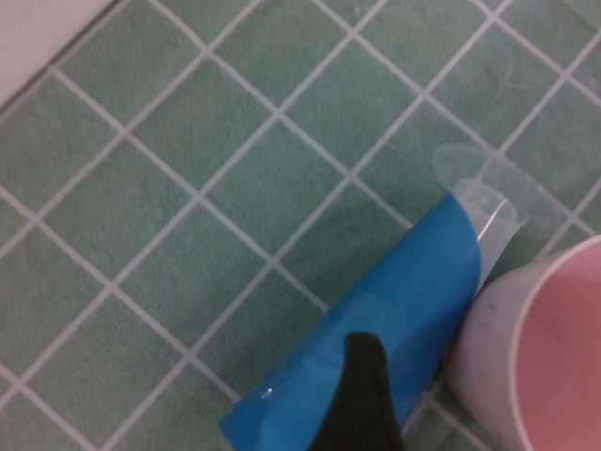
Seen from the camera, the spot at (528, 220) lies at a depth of 26.6 centimetres.
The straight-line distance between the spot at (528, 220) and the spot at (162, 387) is 18.2 centimetres.
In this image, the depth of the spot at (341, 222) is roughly 26.6 centimetres.
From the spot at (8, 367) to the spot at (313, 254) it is 14.0 centimetres.
